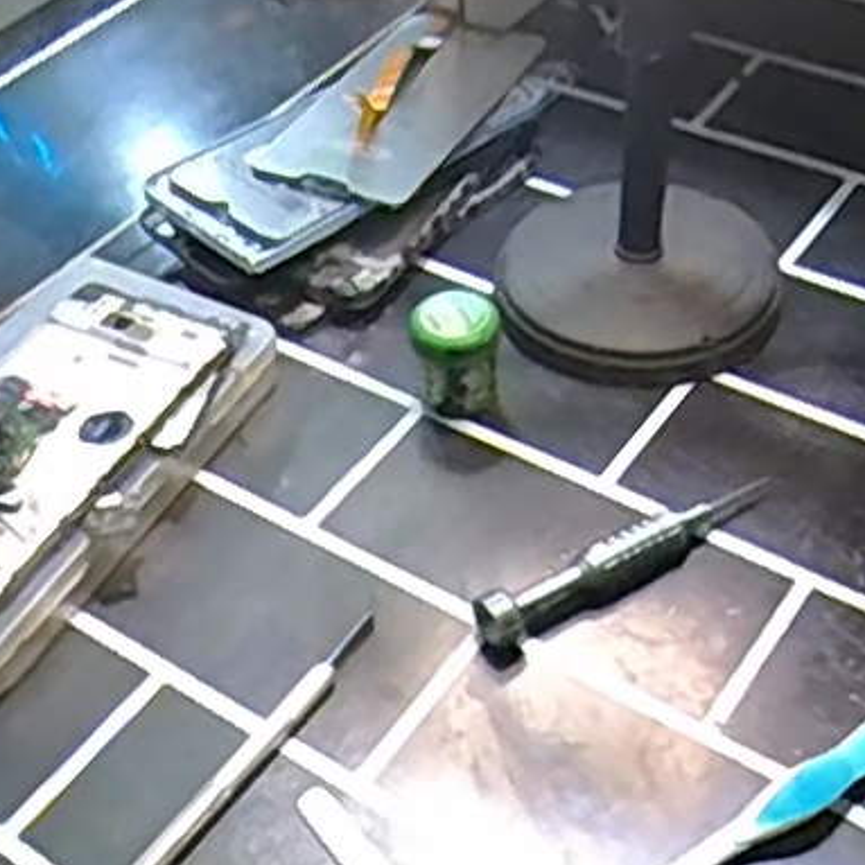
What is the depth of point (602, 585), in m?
0.436
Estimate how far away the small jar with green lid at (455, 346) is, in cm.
49.7
